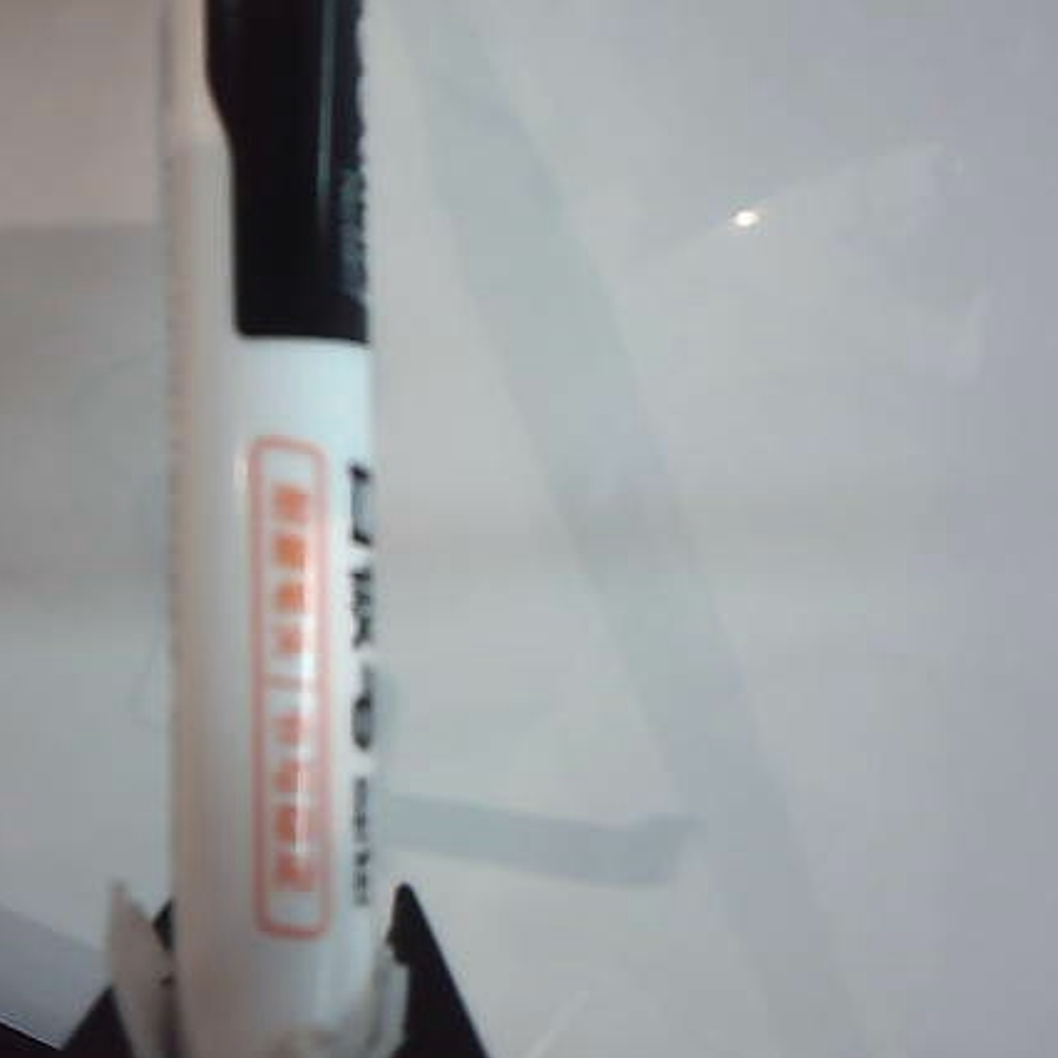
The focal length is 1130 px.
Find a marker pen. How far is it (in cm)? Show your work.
Location: (279, 624)
Edge pixels: (175, 478), (371, 470)
Size in pixels = sqrt((371 - 175)^2 + (478 - 470)^2) = 196 px
Real size ≈ 1.4 cm
Depth = focal length * real size / size in pixels = 1130 * 1.4 / 196 = 8.1 cm
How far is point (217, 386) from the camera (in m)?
0.080
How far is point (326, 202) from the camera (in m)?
0.081
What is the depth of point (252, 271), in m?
0.079
